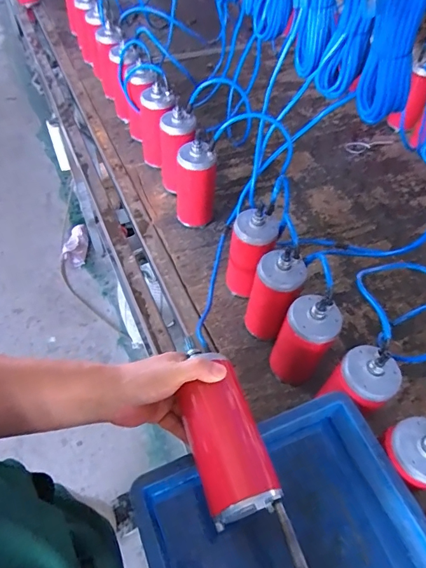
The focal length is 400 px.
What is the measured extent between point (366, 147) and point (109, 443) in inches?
47.14

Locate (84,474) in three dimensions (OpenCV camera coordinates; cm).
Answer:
(-41.8, 62.1, 131.3)

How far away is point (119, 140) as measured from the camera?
3.407ft

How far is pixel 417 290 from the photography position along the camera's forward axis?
2.644 feet

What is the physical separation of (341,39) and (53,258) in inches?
60.28

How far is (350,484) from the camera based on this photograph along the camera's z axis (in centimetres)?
56.0

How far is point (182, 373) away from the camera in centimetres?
44.4

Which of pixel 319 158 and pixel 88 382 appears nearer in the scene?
pixel 88 382

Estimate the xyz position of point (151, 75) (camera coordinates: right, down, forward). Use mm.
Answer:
(-138, -469, 904)

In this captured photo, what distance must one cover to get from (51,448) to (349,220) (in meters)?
1.155

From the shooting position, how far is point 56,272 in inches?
68.25

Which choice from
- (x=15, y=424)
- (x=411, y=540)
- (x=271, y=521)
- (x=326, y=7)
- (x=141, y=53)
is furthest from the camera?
(x=141, y=53)

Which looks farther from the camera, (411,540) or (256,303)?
(256,303)

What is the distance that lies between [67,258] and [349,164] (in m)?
1.225

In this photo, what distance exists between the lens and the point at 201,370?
44.6 cm

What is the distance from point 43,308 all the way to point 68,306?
0.340 ft

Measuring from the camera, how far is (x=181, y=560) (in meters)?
0.519

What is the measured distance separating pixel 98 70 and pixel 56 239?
87.4 centimetres

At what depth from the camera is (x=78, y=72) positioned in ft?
3.983

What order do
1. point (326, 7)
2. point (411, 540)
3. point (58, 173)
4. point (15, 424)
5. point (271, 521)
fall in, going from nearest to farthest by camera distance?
1. point (15, 424)
2. point (411, 540)
3. point (271, 521)
4. point (326, 7)
5. point (58, 173)

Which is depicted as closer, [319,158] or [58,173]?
[319,158]

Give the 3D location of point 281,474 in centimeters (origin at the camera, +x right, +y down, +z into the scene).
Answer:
(10.0, 27.6, 58.3)

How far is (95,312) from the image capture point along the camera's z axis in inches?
64.88
